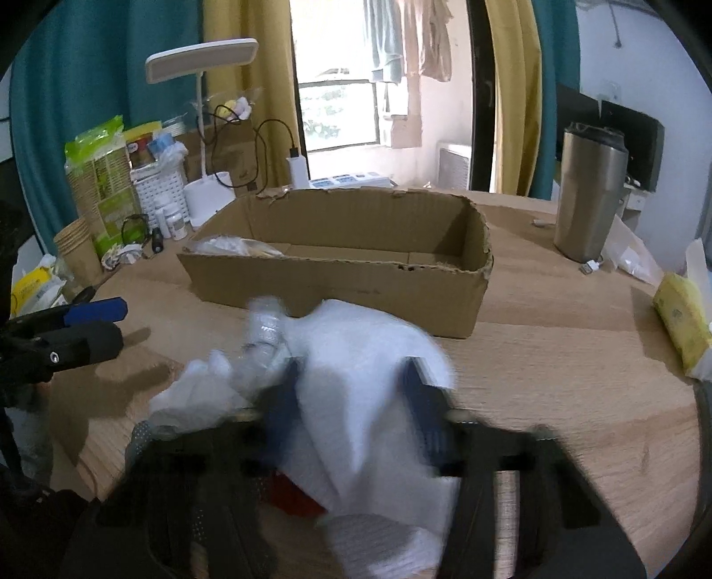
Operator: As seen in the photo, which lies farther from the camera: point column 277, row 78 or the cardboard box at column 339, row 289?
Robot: Point column 277, row 78.
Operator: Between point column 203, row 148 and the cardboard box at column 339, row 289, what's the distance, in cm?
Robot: Approx. 41.5 cm.
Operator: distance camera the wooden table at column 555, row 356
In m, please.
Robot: Approx. 0.165 m.
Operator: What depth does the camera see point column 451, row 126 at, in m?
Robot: Approx. 2.109 m.
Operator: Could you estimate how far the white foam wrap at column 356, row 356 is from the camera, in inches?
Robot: Approx. 4.7 in.
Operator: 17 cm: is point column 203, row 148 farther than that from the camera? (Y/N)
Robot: Y.
